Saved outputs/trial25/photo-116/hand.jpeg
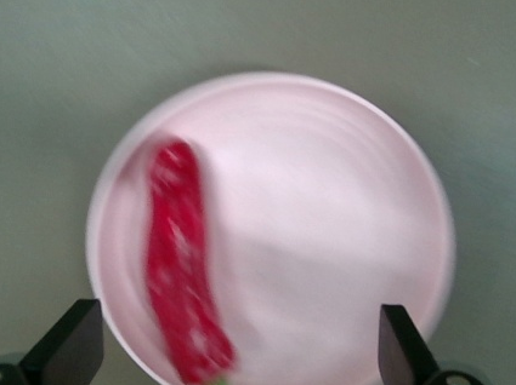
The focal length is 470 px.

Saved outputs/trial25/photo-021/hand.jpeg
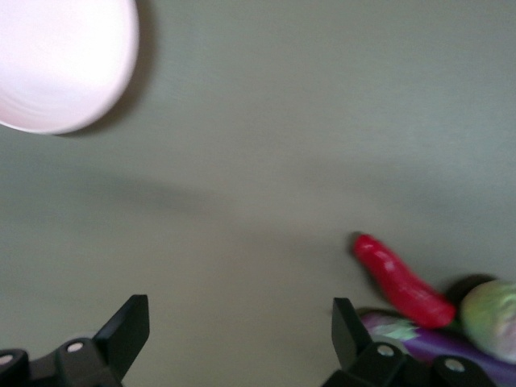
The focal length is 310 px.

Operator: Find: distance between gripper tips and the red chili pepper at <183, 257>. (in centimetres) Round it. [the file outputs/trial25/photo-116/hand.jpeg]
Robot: roughly 10 cm
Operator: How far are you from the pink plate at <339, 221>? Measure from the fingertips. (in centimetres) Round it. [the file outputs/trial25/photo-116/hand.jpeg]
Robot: It's 13 cm.
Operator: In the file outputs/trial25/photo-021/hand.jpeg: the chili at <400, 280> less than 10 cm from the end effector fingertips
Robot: Nope
